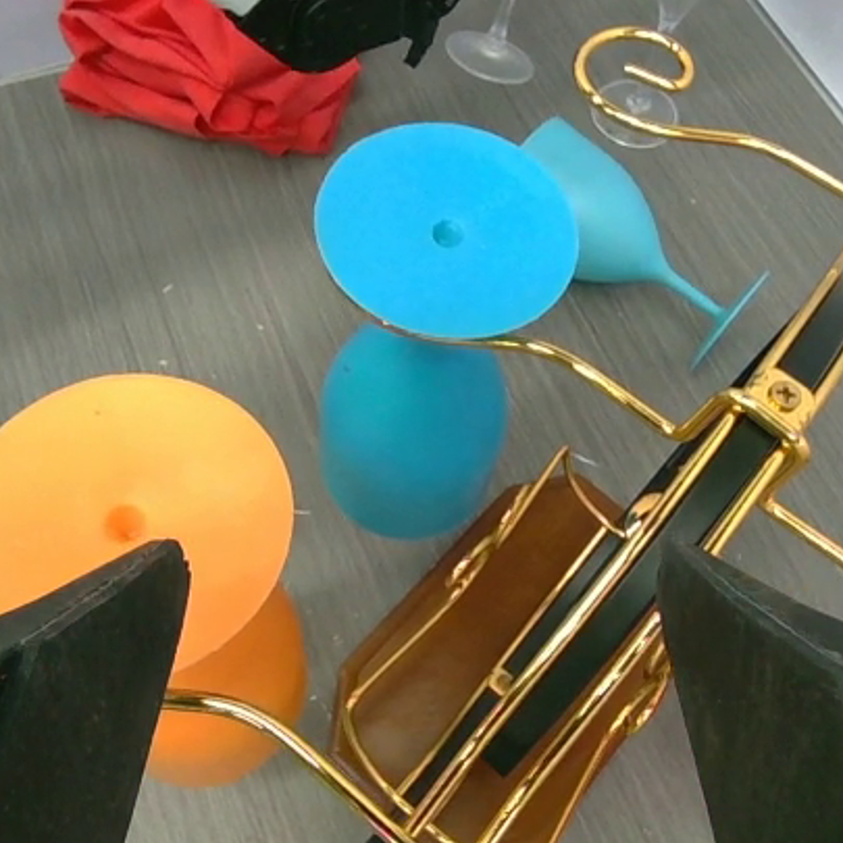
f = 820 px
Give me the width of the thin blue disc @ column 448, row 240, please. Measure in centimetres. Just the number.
8
